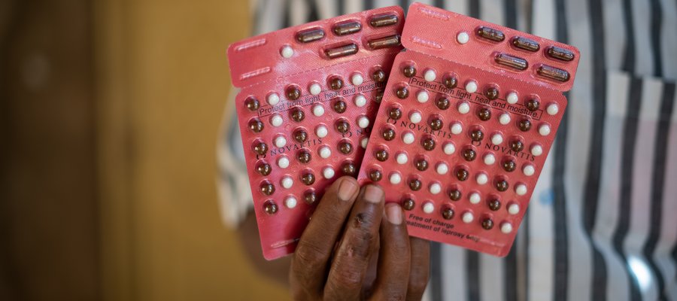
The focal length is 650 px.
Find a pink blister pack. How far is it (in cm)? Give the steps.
Position in the image: (309, 110)
Edge pixels: (264, 255), (347, 16)
Apparent size = sqrt((347 - 264)^2 + (255 - 16)^2) = 253 px
Real size ≈ 16.0 cm
Depth = focal length * real size / apparent size = 650 * 16.0 / 253 = 41.1 cm
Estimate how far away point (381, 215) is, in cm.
41.3
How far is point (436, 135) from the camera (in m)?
0.418
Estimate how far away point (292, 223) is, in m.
0.431
